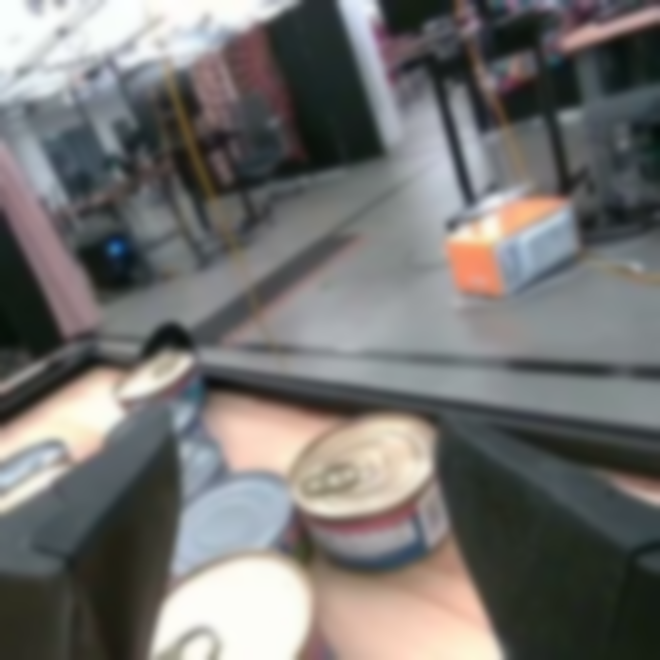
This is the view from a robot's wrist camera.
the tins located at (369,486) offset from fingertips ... right: 4.6 centimetres; down: 12.9 centimetres; forward: 16.9 centimetres
